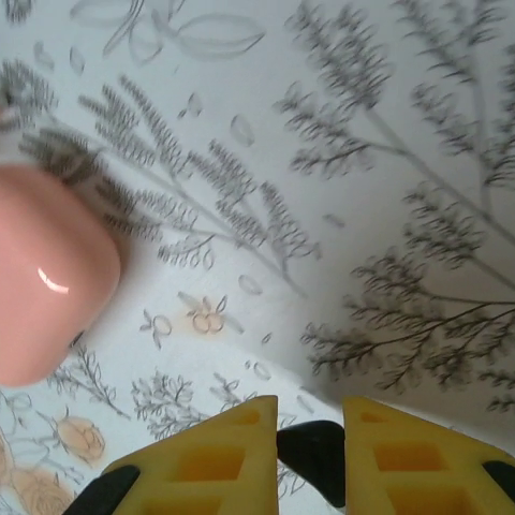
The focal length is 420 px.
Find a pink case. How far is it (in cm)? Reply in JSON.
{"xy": [38, 258], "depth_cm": 9.7}
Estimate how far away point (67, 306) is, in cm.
10.0
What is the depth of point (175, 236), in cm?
10.8
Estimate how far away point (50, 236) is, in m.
0.10
